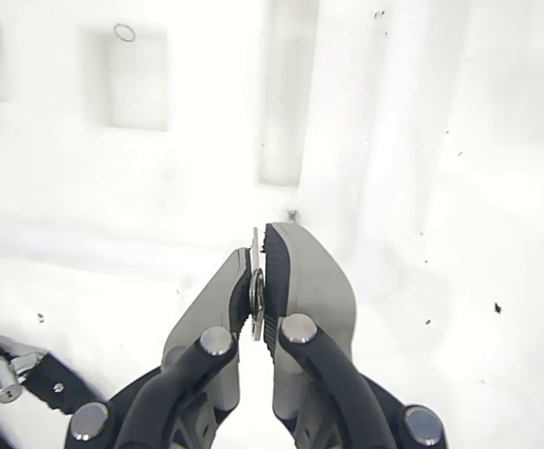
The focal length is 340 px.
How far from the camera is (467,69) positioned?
17.8cm

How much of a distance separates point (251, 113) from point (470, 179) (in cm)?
13.0

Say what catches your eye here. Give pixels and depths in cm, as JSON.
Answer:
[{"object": "key", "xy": [255, 293], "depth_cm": 11.6}]

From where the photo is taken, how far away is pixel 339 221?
182 mm

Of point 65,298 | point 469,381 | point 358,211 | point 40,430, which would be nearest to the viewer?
point 358,211

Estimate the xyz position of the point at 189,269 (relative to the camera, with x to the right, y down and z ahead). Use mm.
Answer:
(-61, 33, 243)

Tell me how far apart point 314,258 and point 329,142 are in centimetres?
8.8

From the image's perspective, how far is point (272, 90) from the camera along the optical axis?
17.6 centimetres

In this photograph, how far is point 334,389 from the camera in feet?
0.235

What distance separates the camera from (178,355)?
0.082 meters

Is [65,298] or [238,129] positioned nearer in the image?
[238,129]

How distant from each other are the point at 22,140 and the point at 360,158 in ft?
0.656

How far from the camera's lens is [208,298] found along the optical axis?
0.103m

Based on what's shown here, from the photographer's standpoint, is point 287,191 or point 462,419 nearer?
point 287,191

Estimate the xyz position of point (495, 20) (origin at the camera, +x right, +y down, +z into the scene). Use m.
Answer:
(0.113, -0.104, 0.169)

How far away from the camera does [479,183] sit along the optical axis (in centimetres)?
19.3

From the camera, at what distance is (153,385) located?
0.232ft

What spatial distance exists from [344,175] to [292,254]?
85 mm
